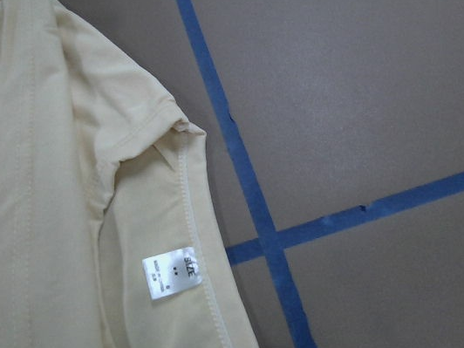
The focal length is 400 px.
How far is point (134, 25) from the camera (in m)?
0.281
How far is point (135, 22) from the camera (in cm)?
28.3
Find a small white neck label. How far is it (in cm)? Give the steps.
Pixel: (171, 270)
Opposite edges: (147, 279), (197, 265)
Size in the image = sqrt((197 - 147)^2 + (279 - 265)^2) = 52 px
True size: about 2.6 cm
Depth = focal length * true size / size in the image = 400 * 2.6 / 52 = 20.0 cm
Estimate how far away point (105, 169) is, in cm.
23.5
